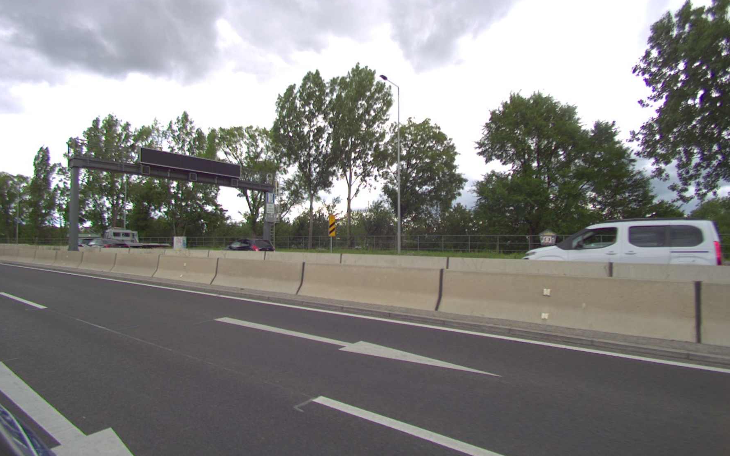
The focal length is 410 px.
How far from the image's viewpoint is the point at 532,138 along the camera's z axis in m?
27.3

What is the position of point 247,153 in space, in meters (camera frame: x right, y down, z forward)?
(-14.33, -8.84, 49.53)

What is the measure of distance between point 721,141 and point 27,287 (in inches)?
1496

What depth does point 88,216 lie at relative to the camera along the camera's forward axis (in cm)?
6563

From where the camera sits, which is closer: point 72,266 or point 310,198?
point 72,266

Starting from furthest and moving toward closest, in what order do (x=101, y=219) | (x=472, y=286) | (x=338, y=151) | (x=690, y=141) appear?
(x=101, y=219)
(x=338, y=151)
(x=690, y=141)
(x=472, y=286)

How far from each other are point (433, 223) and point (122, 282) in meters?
27.5

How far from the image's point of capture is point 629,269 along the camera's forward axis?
27.2 feet

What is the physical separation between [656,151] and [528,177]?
8349 millimetres

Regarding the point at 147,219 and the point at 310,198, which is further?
the point at 147,219

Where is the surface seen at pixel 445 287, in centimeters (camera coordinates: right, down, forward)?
(140, 101, 730)

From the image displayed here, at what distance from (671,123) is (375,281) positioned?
900 inches

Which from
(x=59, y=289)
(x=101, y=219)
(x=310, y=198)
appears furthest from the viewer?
(x=101, y=219)

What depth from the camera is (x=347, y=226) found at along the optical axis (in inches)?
1847

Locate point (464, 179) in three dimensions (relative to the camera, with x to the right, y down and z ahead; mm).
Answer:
(8355, -3940, 35080)

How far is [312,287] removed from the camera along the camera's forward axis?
361 inches

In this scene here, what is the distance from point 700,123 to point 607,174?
21.4 ft

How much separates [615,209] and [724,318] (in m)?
26.1

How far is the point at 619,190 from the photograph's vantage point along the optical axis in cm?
2848

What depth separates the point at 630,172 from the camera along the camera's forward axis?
2782cm

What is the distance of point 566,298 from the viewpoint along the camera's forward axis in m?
6.16

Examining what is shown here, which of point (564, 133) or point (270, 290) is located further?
point (564, 133)

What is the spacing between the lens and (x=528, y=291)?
6461 mm
